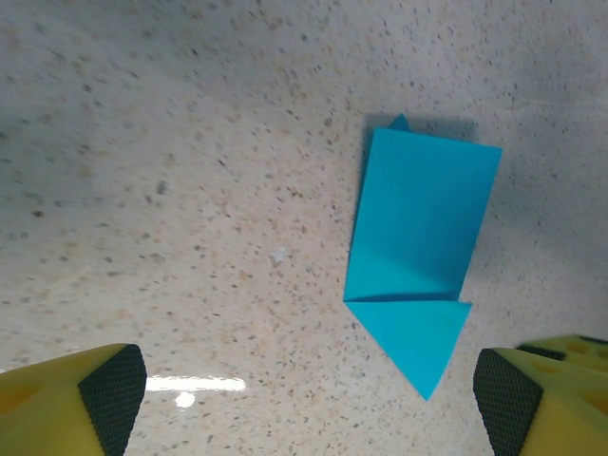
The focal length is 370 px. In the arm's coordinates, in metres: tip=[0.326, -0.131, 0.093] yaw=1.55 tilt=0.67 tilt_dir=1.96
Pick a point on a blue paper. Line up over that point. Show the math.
Blue paper: at (427, 185)
Going straight down, the gripper lands at: (197, 271)
Gap right in the image ≈ 0.138 m
Gap up in the image ≈ 0.030 m
Image right, in the arm's axes = (cos(yaw), sin(yaw)) = (cos(1.55), sin(1.55)) = (0.021, 1.000)
Image up, in the arm's axes = (-sin(yaw), cos(yaw)) = (-1.000, 0.021)
Move = gap right · image right + gap up · image up = 0.138 · (0.021, 1.000) + 0.030 · (-1.000, 0.021) = (-0.027, 0.139) m
New position = tip + move = (0.326, -0.131) + (-0.027, 0.139) = (0.299, 0.008) m
Distance to move = √((-0.027)² + 0.139²) = 0.142 m
Already lined up (within 0.02 m)? 0.142 ≥ 0.02, so no
